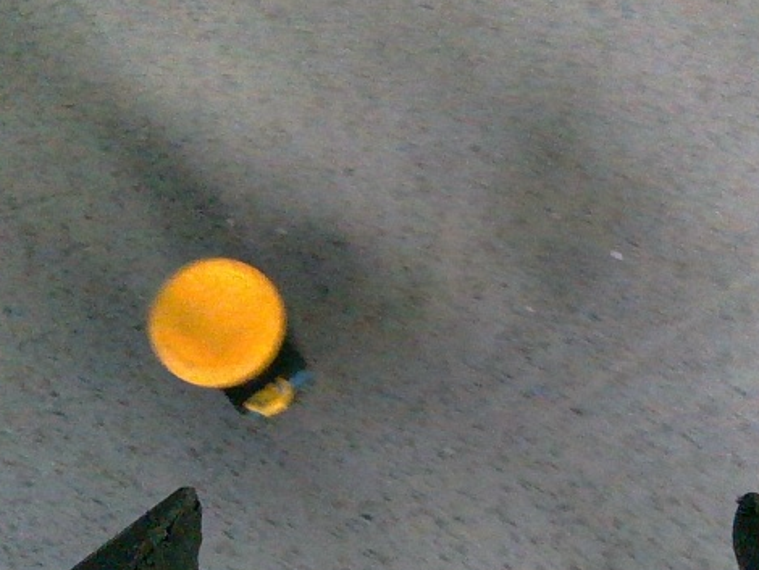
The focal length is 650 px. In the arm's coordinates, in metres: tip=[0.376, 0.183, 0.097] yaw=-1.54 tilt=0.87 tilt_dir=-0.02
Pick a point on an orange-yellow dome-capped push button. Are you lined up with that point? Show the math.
Orange-yellow dome-capped push button: at (218, 310)
Spot straight below the gripper: (409, 561)
Offset right in the picture: about -0.059 m
Offset up in the picture: about 0.061 m
Picture right, in the arm's axes = (cos(yaw), sin(yaw)) = (cos(-1.54), sin(-1.54)) = (0.031, -1.000)
Picture up, in the arm's axes = (-sin(yaw), cos(yaw)) = (1.000, 0.031)
Move = offset right * picture right + offset up * picture up = -0.059 * (0.031, -1.000) + 0.061 * (1.000, 0.031) = (0.059, 0.061) m
Target = tip + move = (0.376, 0.183) + (0.059, 0.061) = (0.435, 0.244) m
Length of the move = sqrt(0.059^2 + 0.061^2) = 0.085 m
Lined up (within 0.02 m)? 0.085 >= 0.02, so no
